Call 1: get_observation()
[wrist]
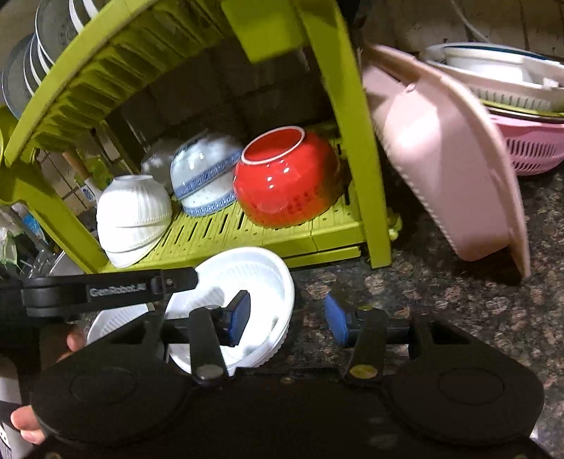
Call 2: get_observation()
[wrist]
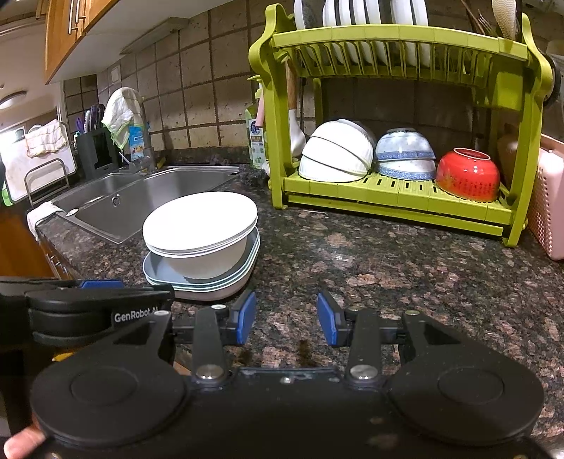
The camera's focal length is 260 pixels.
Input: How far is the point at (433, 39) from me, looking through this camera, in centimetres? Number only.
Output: 23.2
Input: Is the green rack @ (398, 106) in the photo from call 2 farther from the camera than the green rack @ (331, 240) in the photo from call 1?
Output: Yes
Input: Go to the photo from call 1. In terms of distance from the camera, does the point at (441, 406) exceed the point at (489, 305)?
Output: No
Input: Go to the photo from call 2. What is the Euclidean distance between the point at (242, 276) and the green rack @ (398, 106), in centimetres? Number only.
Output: 53.6
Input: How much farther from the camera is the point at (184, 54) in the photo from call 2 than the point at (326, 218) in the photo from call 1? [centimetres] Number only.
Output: 45.7
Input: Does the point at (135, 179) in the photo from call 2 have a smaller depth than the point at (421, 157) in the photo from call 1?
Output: No
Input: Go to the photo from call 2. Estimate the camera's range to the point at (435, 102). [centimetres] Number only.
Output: 48.8
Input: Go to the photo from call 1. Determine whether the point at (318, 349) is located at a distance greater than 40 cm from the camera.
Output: No
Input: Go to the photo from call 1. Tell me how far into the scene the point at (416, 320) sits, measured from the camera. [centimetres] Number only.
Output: 7.9
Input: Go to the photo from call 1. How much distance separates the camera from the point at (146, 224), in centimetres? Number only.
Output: 30.0
